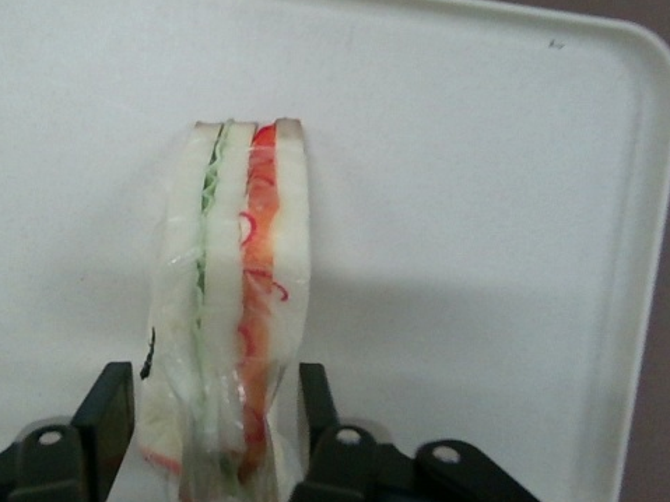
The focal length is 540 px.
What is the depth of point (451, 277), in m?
0.238
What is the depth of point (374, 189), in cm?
23.4
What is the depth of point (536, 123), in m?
0.236
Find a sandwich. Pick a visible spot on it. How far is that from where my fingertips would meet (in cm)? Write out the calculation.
Where the fingertips would meet: at (218, 388), depth ≈ 16.3 cm
Sandwich: at (234, 291), depth ≈ 16.1 cm
Ahead = object depth - fingertip depth = 16.1 - 16.3 = -0.2 cm
Right of the fingertips ≈ 0.5 cm
Down from the fingertips ≈ -2.9 cm
Total distance = √(ahead² + right² + down²) = √((-0.2)² + 0.5² + (-2.9)²) = 2.9 cm
